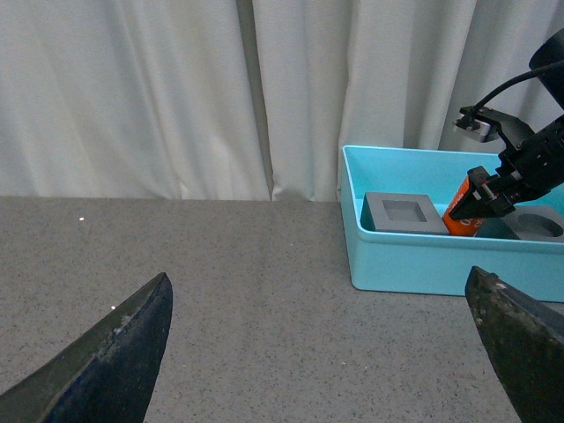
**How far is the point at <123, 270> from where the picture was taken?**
around 18.8 inches

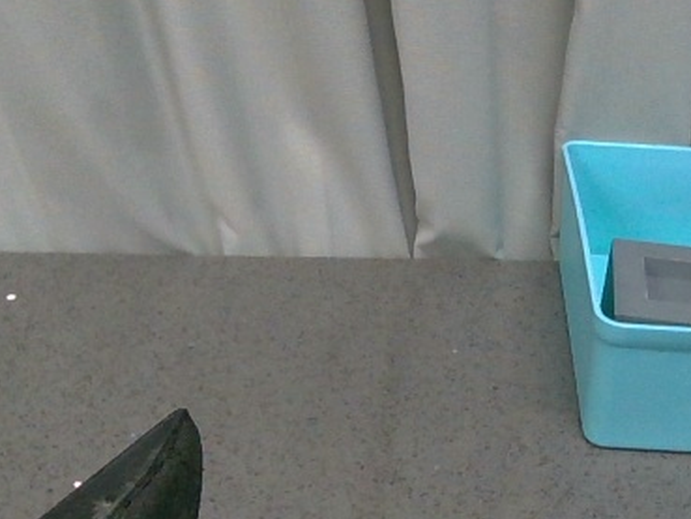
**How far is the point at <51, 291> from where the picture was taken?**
around 24.3 inches

